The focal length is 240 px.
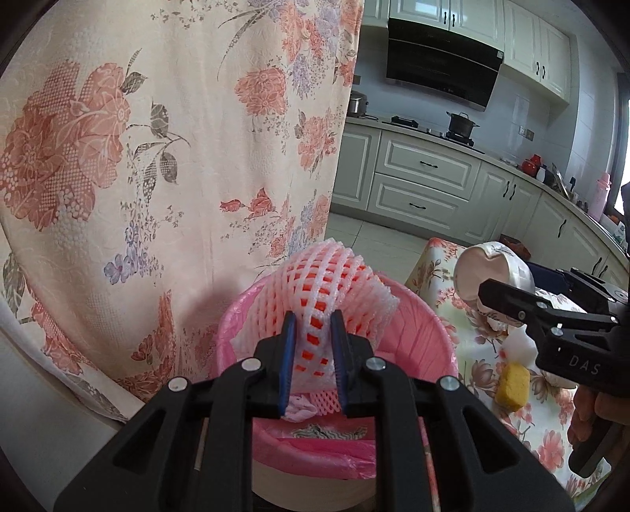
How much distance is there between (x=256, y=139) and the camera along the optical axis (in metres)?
0.27

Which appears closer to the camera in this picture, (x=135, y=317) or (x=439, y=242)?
(x=135, y=317)

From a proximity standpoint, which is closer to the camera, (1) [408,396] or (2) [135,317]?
(1) [408,396]

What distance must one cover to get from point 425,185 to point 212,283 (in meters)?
1.65

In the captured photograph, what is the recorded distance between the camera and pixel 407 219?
171.8cm

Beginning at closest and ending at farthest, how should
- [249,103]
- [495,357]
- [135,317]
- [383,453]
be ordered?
[383,453] < [135,317] < [249,103] < [495,357]

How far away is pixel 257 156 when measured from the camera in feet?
0.92

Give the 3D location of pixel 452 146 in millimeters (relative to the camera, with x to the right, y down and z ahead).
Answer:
(930, -753, 1304)

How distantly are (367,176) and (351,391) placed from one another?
176.5 cm

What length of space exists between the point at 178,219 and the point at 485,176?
1814 mm

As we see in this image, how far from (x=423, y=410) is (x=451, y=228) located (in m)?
1.87

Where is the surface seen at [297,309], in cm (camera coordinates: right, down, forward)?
(-0.8, 2.4, 11.6)

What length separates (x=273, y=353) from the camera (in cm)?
8.6

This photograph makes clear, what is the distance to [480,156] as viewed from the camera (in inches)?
49.23

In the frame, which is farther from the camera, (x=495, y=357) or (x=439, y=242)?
(x=439, y=242)

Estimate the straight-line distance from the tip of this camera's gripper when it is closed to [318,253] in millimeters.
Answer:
41

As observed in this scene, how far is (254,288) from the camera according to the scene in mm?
262

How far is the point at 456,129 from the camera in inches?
55.49

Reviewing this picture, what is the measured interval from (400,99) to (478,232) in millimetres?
1281

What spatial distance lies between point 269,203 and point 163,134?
192mm

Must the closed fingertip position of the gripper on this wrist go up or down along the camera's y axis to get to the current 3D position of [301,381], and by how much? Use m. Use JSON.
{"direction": "down", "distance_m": 0.033}

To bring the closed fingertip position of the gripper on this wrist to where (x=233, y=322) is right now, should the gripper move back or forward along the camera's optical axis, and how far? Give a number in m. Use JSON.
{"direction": "forward", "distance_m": 0.097}

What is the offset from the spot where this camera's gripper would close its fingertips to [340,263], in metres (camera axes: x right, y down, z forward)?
(0.016, -0.032, 0.009)

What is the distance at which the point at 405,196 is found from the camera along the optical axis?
1638 mm

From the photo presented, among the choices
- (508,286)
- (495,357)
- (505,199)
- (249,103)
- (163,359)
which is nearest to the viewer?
(508,286)

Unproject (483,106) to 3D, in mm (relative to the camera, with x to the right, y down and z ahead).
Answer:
(1408, -1270, 1336)

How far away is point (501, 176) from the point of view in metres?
1.25
